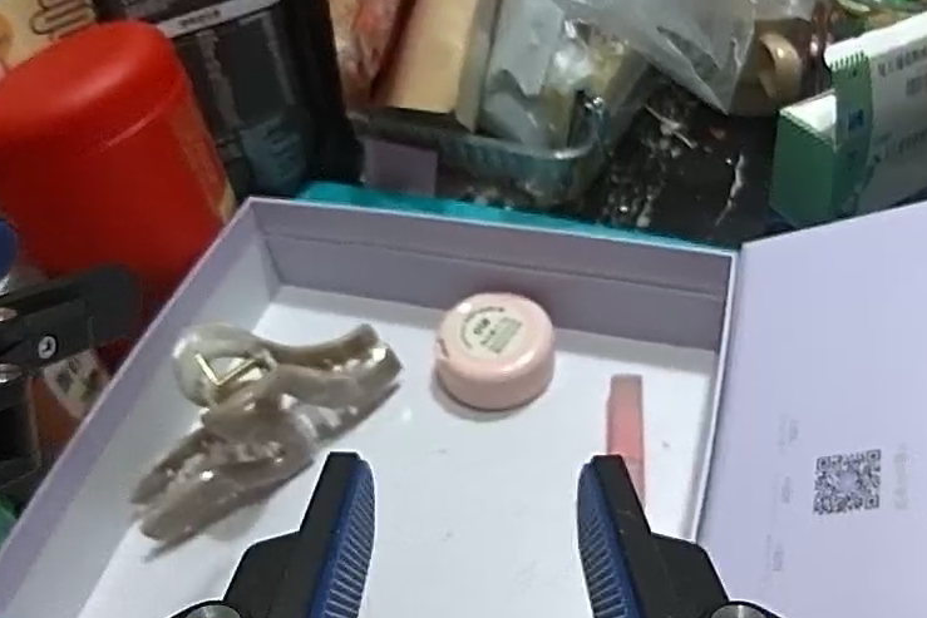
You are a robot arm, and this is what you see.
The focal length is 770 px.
the pink compact at [493, 346] how wide
48 millimeters
Estimate the distance between the camera and the pink compact at [493, 346].
312 millimeters
